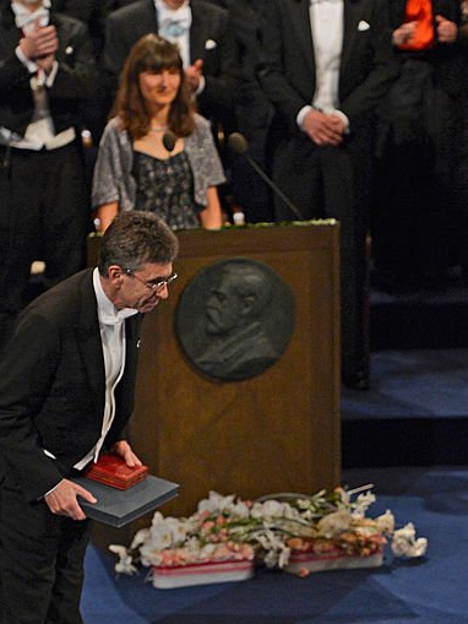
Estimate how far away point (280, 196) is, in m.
12.984
